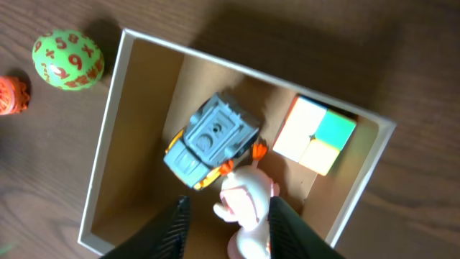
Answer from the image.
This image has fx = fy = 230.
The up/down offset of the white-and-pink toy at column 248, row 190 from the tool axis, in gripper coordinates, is 7.2 cm down.
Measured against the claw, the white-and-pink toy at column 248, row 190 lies right.
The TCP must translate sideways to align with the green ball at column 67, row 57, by 16.1 cm to the left.
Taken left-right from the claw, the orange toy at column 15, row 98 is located 28.3 cm to the left.
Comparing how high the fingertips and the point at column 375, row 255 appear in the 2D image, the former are higher.
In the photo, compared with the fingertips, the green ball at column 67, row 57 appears higher.
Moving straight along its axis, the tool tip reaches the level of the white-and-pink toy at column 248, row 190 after 10.4 cm.
